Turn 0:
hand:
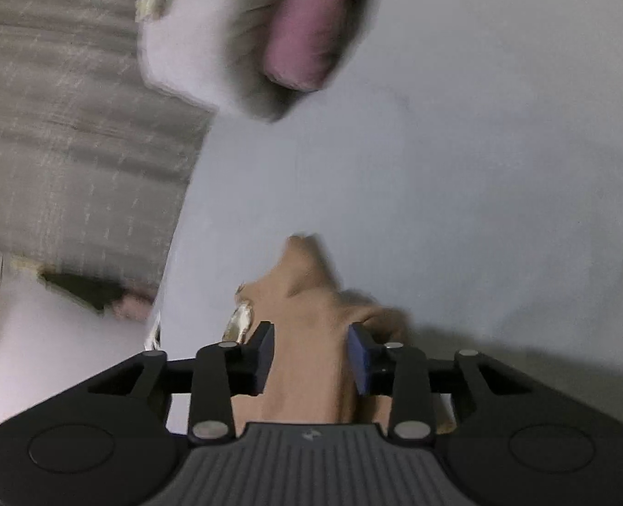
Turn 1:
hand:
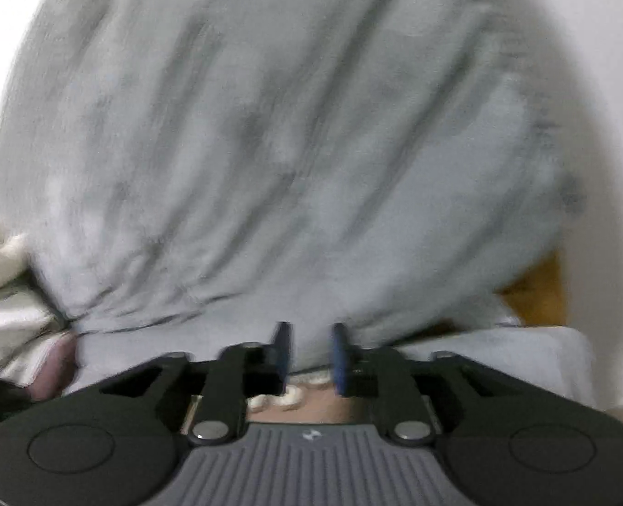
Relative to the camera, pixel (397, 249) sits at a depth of 17.1 centimeters.
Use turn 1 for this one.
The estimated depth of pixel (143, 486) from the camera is 3.9 centimeters.
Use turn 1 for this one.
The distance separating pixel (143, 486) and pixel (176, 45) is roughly 22.8 centimeters.
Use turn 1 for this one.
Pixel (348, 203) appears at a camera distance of 17.7 centimeters.
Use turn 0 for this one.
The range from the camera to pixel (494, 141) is 13.5 centimeters.
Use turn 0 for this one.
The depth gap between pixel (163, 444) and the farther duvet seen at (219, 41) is 26.0 centimeters.
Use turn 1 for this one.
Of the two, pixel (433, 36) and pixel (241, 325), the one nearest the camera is pixel (433, 36).
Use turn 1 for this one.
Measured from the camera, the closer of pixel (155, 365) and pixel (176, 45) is pixel (155, 365).
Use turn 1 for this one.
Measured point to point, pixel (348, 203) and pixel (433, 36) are 9.8 centimeters apart.
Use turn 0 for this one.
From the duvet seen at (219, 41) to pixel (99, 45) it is 211.3 centimeters.
